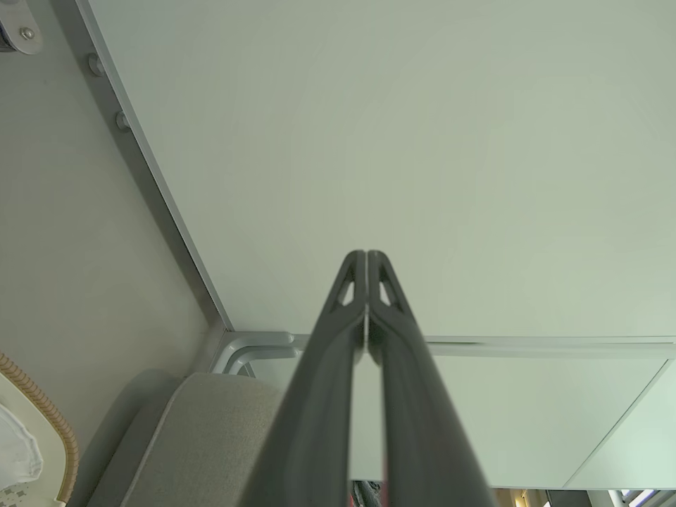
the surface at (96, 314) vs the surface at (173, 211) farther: the surface at (173, 211)
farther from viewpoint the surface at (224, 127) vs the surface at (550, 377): the surface at (550, 377)
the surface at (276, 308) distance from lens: 83.6 cm
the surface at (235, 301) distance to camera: 83.5 cm
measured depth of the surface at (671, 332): 71.4 cm
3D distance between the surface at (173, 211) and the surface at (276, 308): 31.3 cm
